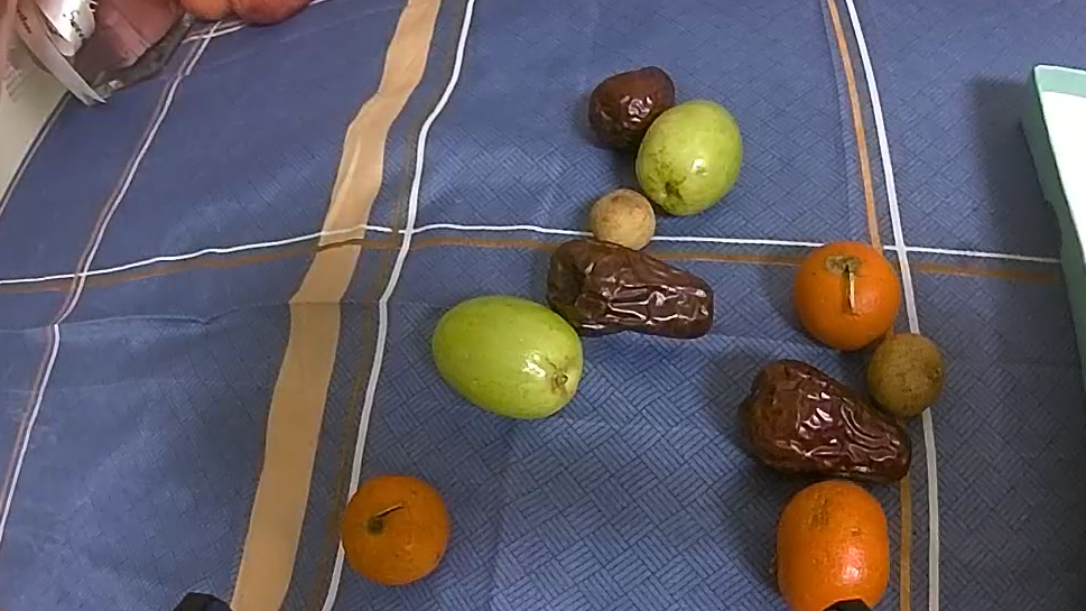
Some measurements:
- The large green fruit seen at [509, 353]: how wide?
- Maybe 5.0 centimetres.
